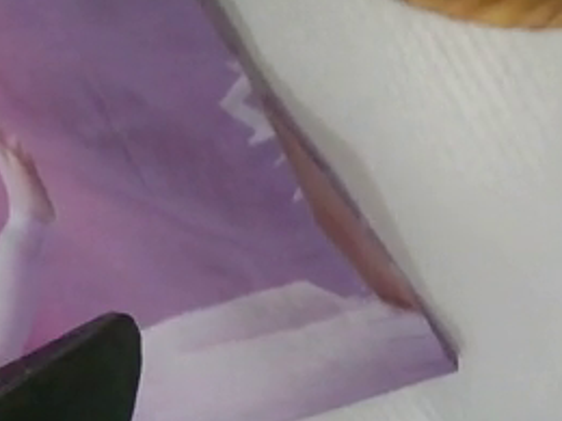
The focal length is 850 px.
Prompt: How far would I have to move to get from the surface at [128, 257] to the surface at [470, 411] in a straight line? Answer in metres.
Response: My estimate is 0.142 metres.

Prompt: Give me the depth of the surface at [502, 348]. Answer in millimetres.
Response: Depth: 304 millimetres.

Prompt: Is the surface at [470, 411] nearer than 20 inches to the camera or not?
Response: Yes.

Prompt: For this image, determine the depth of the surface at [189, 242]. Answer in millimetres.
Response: 305 millimetres.

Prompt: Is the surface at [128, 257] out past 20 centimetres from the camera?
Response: Yes.

